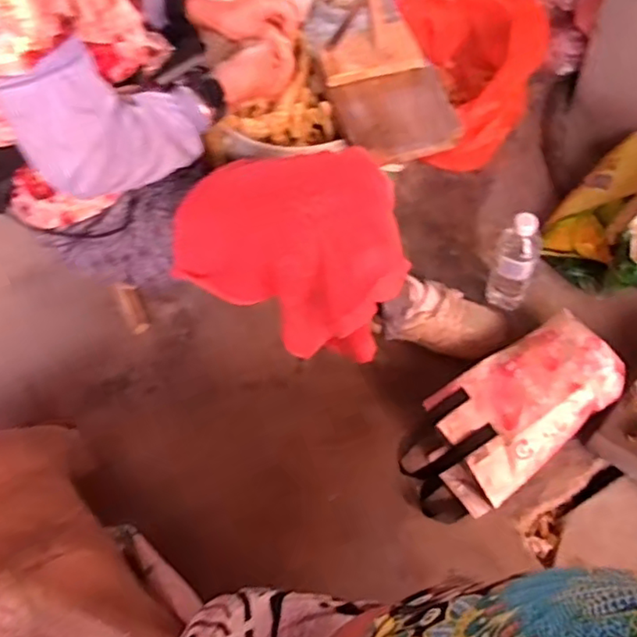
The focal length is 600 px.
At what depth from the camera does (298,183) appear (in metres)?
0.630

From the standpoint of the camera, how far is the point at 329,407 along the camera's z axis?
96.0 centimetres

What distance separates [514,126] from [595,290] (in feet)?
1.359

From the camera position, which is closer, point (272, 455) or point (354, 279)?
point (354, 279)

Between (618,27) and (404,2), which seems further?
(404,2)

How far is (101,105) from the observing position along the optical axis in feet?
2.134

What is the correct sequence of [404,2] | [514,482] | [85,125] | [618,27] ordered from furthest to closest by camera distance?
[404,2] > [618,27] > [514,482] > [85,125]

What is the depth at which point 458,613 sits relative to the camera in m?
0.281

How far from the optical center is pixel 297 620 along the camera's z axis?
1.375 ft

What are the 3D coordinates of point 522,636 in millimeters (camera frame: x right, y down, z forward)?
(79, 124, 226)

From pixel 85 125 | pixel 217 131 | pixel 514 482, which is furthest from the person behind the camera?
pixel 217 131

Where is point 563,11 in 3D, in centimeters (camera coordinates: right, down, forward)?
(50.8, -63.5, 123.1)

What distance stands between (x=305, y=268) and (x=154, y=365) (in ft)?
1.619

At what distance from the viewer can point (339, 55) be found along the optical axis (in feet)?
2.995

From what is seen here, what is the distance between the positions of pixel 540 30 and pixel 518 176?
28.4 cm

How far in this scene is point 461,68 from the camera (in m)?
1.343

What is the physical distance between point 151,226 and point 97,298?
41.7cm

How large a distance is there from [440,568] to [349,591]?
0.137 m

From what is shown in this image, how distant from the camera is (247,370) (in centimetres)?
103.4

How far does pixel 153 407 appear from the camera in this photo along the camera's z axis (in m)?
1.023

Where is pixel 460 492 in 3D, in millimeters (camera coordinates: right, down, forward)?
(214, 262, 887)

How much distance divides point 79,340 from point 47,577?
1.631 feet

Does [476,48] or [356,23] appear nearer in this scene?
[356,23]
